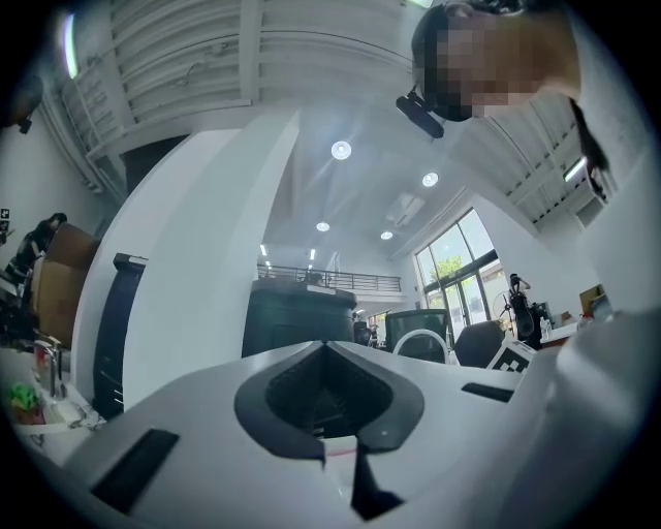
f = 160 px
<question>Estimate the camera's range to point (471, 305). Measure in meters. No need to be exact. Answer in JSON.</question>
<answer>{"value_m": 4.1}</answer>
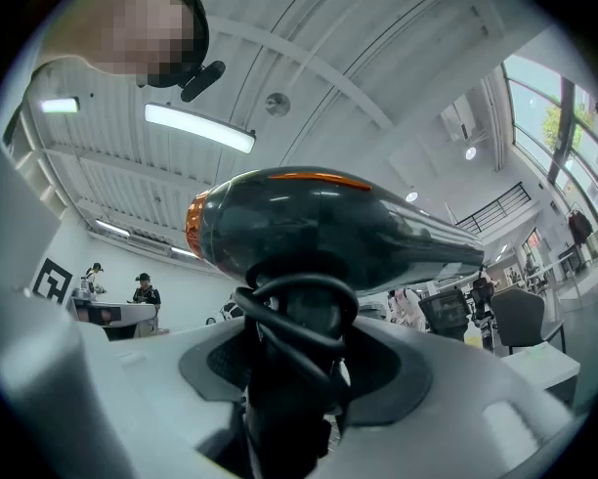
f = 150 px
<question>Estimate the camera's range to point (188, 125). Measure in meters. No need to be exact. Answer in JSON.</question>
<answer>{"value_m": 1.0}</answer>
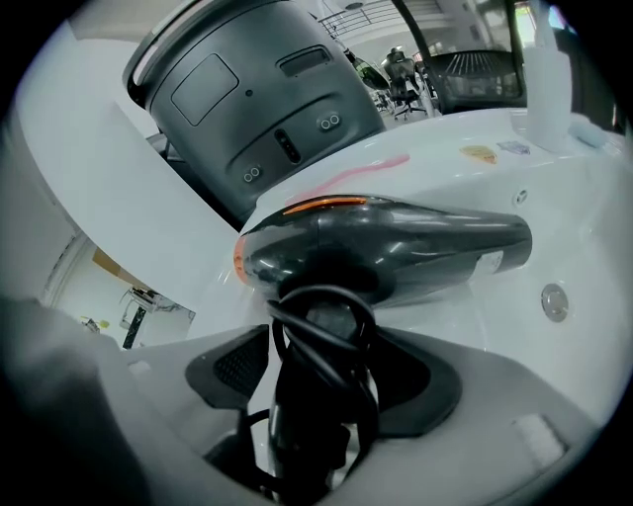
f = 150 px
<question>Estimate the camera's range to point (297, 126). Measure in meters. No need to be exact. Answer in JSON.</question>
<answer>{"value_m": 0.3}</answer>
